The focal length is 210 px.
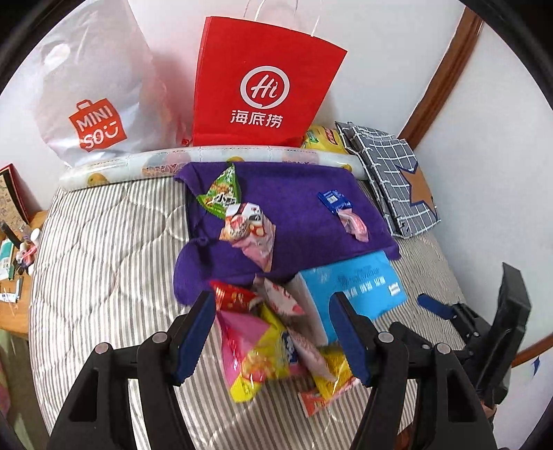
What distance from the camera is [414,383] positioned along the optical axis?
0.223 metres

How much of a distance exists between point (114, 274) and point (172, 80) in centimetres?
37.3

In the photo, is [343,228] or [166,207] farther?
[343,228]

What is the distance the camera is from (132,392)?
135 millimetres

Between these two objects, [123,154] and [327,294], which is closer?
[327,294]

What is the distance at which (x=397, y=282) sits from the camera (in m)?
0.263

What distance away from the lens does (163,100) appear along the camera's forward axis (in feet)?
0.913

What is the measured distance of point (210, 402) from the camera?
0.160 meters

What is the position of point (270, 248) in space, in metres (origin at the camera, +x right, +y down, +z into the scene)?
(-0.008, 0.031, 0.274)

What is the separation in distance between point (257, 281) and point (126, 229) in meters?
0.209

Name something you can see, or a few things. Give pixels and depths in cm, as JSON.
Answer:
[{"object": "purple cloth", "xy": [300, 207], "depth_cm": 37.2}]

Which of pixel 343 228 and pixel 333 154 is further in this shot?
pixel 333 154

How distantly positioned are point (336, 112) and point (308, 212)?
0.348 m

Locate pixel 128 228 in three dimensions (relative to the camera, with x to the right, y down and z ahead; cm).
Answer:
(-21.4, 0.1, 25.6)

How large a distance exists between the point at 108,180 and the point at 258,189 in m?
0.268

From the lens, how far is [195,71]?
0.322m

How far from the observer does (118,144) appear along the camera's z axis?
25.6 cm

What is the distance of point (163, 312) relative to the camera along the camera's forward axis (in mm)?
209
